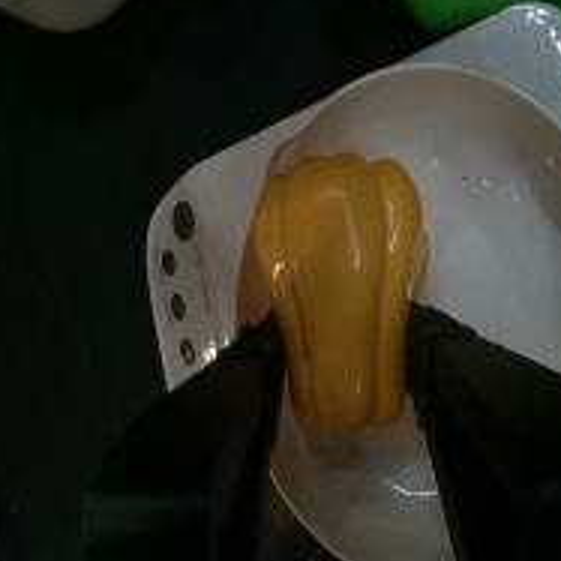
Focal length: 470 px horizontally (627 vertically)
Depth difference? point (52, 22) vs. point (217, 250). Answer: 31 millimeters
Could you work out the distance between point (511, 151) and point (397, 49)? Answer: 75 millimeters
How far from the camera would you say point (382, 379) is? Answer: 126 millimeters
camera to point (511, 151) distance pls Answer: 135 millimeters
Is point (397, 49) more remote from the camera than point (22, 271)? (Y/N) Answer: N
